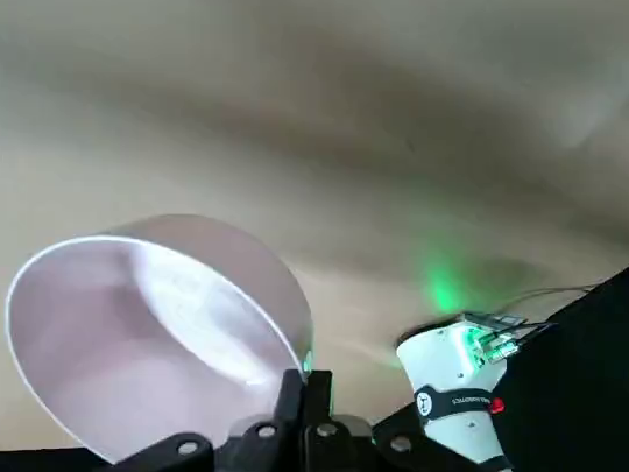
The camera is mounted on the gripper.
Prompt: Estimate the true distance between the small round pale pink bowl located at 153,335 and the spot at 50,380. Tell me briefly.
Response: Best guess: 4.6 centimetres.

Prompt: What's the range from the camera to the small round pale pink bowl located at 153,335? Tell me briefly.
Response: It's roughly 21.7 centimetres from the lens.

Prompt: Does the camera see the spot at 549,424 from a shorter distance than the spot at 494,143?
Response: No.

